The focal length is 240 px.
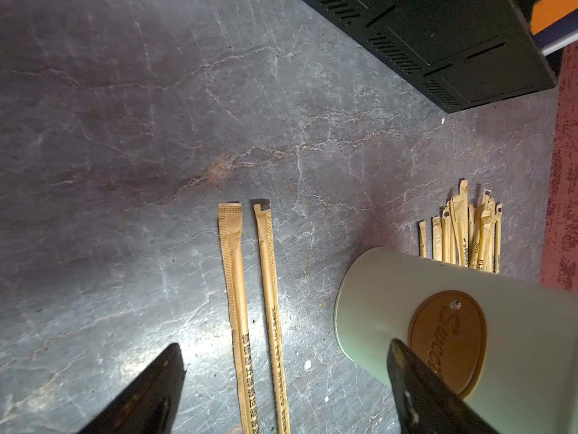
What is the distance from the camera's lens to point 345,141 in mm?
206

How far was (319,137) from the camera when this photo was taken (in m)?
0.19

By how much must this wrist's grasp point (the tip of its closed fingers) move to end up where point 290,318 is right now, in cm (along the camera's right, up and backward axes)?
(0.3, -2.3, -9.4)

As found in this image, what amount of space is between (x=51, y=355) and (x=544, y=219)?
31.22 inches

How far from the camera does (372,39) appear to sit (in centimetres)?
19.8

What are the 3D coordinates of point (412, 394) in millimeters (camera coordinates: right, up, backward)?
(39, -53, -78)

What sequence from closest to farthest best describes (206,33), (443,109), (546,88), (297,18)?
(206,33), (297,18), (546,88), (443,109)

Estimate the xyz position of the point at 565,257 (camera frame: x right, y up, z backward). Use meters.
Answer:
(0.633, -0.087, -0.568)

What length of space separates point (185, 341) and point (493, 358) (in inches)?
6.64

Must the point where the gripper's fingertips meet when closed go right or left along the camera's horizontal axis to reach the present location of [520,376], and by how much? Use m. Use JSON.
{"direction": "right", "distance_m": 0.110}

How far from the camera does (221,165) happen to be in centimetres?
15.2

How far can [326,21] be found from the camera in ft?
0.61

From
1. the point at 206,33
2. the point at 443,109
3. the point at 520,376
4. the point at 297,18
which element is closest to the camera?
the point at 520,376

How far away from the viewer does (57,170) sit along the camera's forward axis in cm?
11.1

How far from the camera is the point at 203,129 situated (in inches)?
5.67

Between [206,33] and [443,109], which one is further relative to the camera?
[443,109]

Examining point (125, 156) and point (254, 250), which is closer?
point (125, 156)

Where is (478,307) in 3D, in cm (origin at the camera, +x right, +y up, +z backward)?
(10.9, -4.8, -14.2)

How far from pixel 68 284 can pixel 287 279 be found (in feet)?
0.42

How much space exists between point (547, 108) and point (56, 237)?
0.76m

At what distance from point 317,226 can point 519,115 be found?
0.45m

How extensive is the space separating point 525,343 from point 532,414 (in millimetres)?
28

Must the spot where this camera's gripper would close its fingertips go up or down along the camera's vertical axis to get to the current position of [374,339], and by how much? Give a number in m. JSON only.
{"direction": "down", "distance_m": 0.034}

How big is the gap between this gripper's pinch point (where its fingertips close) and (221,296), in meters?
0.07

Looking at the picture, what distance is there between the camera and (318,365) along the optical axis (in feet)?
0.69

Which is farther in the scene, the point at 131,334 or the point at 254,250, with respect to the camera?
the point at 254,250

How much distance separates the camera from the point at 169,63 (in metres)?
0.13
